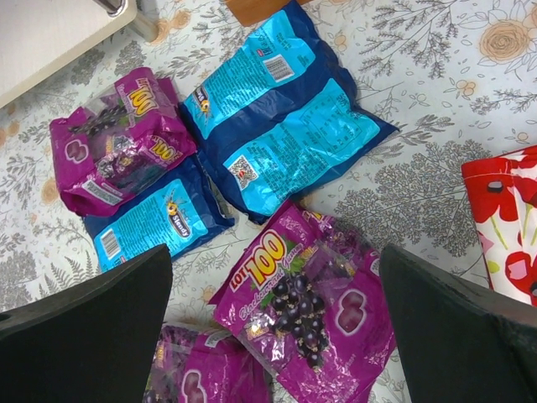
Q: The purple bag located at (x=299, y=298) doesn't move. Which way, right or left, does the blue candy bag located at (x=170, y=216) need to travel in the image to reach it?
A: right
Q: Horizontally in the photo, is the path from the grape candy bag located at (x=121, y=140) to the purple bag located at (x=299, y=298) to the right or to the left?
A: right
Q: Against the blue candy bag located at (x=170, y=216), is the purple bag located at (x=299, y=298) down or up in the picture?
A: down
